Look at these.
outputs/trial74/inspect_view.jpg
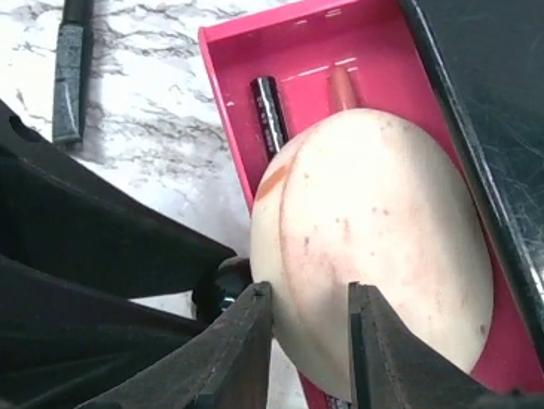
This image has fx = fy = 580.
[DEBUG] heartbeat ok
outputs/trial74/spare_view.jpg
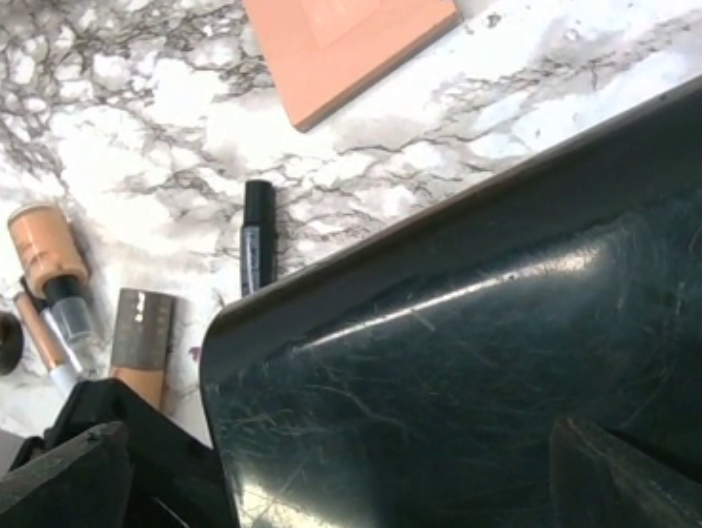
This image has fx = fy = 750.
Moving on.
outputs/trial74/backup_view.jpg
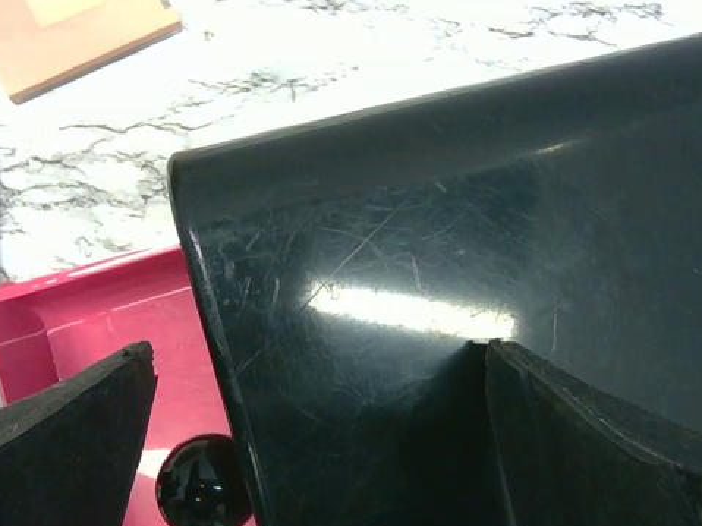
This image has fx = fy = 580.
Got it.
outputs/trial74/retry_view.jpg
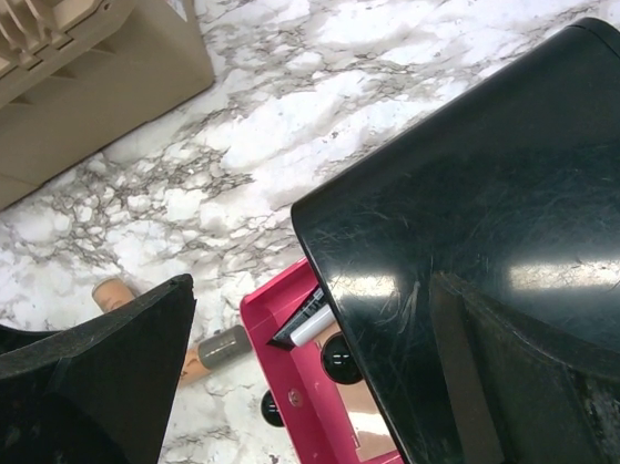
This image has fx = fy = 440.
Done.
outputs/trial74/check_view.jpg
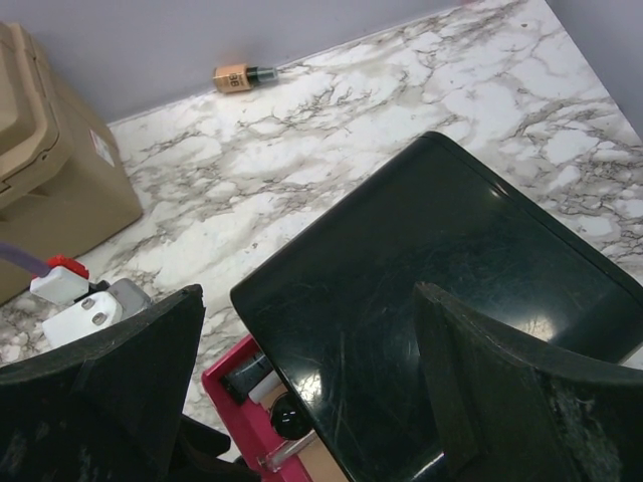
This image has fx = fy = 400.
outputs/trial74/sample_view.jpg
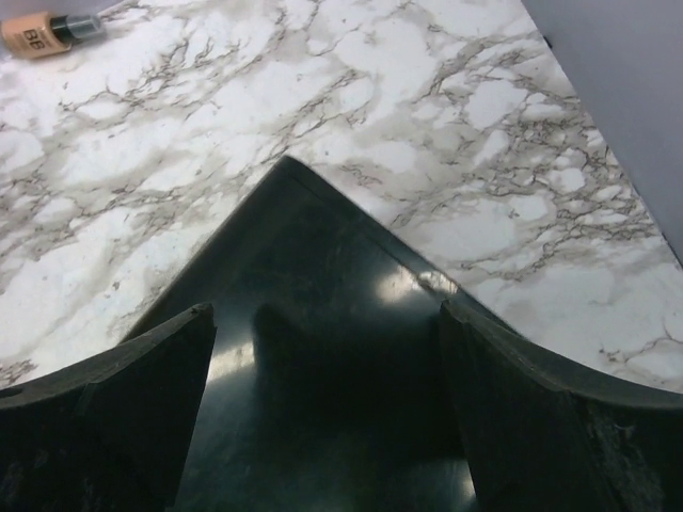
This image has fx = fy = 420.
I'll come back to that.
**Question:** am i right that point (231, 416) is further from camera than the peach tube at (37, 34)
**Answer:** no

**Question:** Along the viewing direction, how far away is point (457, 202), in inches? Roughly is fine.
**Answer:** 14

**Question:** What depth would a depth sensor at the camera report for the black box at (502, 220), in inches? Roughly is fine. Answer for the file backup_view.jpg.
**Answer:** 6

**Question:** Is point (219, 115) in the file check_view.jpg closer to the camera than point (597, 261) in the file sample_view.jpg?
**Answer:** no

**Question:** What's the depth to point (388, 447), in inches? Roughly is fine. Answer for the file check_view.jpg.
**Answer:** 8

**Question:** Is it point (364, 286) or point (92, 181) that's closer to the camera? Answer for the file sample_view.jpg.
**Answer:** point (364, 286)

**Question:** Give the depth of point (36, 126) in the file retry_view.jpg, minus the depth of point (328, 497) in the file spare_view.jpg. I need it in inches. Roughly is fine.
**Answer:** 13

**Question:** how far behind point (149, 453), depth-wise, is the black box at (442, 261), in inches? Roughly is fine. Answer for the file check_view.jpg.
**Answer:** 6

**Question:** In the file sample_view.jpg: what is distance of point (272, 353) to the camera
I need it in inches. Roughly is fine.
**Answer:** 7

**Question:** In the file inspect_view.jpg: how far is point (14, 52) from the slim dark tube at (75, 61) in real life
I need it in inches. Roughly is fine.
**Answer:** 2

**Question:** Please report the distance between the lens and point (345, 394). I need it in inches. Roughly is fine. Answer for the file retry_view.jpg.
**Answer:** 13

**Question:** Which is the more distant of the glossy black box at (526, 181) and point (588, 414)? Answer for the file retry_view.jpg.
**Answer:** glossy black box at (526, 181)

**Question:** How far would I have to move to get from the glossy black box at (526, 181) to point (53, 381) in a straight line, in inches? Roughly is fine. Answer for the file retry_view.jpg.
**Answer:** 8

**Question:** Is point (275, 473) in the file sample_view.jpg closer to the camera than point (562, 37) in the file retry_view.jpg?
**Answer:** yes

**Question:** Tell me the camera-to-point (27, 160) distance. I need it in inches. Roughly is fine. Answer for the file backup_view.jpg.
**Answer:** 13

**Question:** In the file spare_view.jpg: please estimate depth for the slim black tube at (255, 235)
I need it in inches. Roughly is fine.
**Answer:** 16

